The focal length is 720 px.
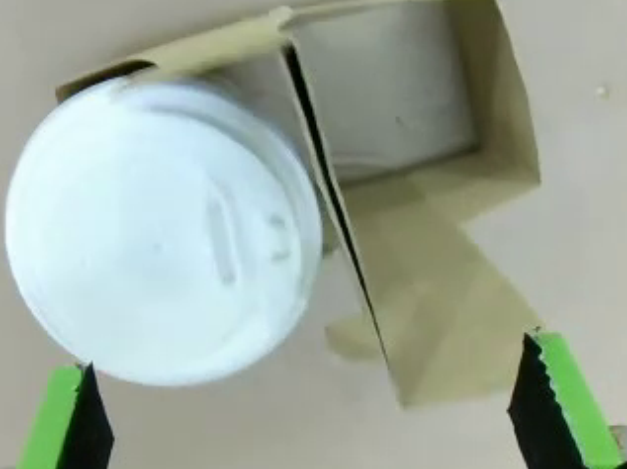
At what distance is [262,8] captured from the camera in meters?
0.344

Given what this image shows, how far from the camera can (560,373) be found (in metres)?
0.124

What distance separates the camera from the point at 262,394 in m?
0.399

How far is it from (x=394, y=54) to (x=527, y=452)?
25.9 cm

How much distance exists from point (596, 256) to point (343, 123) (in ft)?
0.543

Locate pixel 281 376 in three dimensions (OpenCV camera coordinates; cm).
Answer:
(-1.7, 8.0, 39.7)

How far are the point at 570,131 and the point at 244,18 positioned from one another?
18.4 cm

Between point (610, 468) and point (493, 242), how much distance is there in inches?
11.36

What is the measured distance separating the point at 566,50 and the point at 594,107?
1.39 inches

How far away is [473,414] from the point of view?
41.2 centimetres

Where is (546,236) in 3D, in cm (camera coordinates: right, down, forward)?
(13.0, 0.2, 38.5)

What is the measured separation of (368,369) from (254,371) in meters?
0.064

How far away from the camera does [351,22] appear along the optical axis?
0.349 m

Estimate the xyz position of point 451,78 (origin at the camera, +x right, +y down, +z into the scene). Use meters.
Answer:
(0.072, -0.080, 0.359)

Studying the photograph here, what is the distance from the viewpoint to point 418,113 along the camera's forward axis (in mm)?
363

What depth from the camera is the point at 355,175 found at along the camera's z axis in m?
0.369

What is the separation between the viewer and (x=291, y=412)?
1.324 feet

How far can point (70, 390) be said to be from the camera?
122 millimetres
